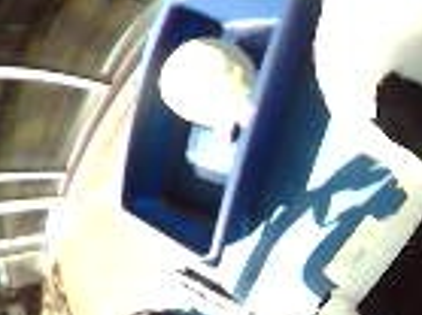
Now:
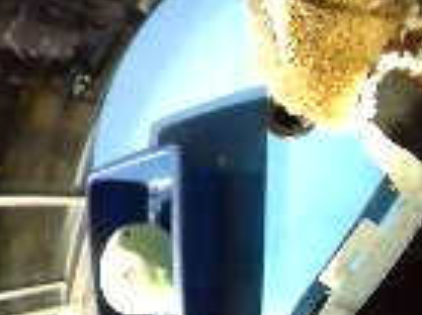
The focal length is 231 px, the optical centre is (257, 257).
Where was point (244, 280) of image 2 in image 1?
[311, 111]
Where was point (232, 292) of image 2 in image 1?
[293, 122]
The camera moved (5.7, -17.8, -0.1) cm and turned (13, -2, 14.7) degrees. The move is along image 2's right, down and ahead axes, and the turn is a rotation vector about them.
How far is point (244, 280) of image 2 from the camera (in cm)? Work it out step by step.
In image 1: (311, 111)
Lens distortion: too large to triangulate
Depth by eye ≈ 31.7 cm
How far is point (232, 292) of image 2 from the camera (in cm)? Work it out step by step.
In image 1: (293, 122)
Lens distortion: too large to triangulate
Depth by eye ≈ 33.1 cm
